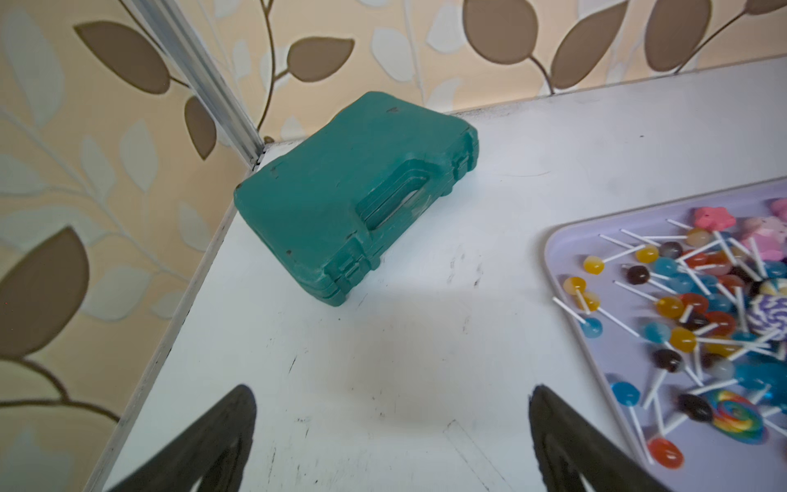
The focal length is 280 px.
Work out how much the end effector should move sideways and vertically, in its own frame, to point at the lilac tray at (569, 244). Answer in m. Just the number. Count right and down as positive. [0.164, 0.027]
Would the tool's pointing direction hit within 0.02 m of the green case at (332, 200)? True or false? False
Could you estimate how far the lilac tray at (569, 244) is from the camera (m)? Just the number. 0.255
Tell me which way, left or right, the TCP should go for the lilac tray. right
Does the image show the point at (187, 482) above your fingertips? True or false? False
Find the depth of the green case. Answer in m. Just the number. 0.277
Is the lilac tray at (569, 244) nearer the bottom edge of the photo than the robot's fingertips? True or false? False
